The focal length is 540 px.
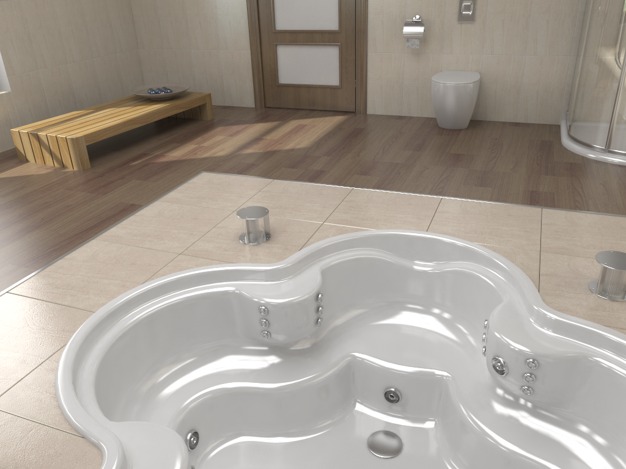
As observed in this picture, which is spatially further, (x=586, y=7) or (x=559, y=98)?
(x=559, y=98)

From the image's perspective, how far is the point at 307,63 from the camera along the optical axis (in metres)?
4.69

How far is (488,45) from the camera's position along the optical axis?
13.4 feet

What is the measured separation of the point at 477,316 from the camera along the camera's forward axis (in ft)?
7.76

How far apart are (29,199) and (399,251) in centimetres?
213

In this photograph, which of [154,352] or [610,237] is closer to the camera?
[154,352]

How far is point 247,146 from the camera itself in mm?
3907

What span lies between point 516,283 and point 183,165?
2.29m

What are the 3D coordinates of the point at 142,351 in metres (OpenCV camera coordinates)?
(-0.67, 0.46, 2.13)

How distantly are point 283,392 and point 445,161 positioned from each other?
193cm

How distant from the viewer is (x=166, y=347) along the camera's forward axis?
223 centimetres

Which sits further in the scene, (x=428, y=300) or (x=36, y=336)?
(x=428, y=300)

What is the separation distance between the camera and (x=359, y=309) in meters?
2.58

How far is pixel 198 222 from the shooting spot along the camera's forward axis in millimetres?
2736

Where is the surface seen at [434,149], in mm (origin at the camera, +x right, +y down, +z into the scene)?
(827, -574, 3677)

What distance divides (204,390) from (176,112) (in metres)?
2.67

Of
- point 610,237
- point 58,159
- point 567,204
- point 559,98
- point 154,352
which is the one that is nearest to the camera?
point 154,352

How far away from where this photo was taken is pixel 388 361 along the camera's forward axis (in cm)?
232

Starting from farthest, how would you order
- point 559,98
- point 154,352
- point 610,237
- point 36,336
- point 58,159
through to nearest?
point 559,98, point 58,159, point 610,237, point 154,352, point 36,336

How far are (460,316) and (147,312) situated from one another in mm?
1356

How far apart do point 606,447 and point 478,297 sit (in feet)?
2.40

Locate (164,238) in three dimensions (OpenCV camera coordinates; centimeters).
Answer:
(-71, 2, 258)

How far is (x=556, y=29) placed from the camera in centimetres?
387
